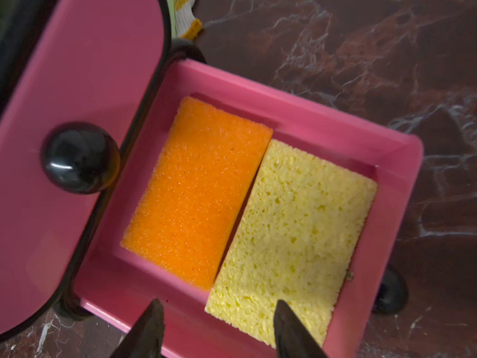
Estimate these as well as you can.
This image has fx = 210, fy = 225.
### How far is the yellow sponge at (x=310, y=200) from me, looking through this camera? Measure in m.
The depth is 0.146 metres.

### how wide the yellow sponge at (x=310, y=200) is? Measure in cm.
I'd say 7.4 centimetres.

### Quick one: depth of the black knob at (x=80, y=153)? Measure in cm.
8.7 centimetres, roughly.

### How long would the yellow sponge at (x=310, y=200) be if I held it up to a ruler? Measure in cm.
Somewhere around 12.0 centimetres.

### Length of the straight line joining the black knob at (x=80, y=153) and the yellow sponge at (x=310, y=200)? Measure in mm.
The distance is about 135 millimetres.

